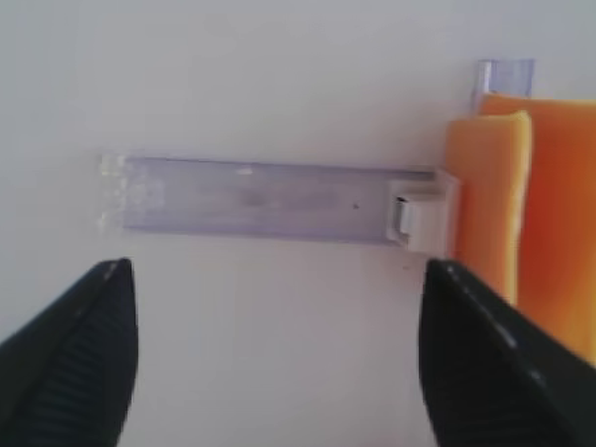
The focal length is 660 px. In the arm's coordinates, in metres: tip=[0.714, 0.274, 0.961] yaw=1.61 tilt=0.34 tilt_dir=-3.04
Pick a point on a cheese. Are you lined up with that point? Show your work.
Cheese: at (542, 211)
Spot straight below the gripper: (283, 184)
Offset right in the picture ≈ 0.088 m
Offset up in the picture ≈ -0.001 m
Picture right, in the arm's axes = (cos(yaw), sin(yaw)) = (cos(1.61), sin(1.61)) = (-0.039, 0.999)
Picture up, in the arm's axes = (-sin(yaw), cos(yaw)) = (-0.999, -0.039)
Move = offset right × picture right + offset up × picture up = 0.088 × (-0.039, 0.999) + (-0.001) × (-0.999, -0.039) = (-0.002, 0.088) m
Target = tip + move = (0.714, 0.274) + (-0.002, 0.088) = (0.712, 0.362) m
Distance to move = √((-0.002)² + 0.088²) = 0.088 m
Lined up (within 0.02 m)? 0.088 ≥ 0.02, so no
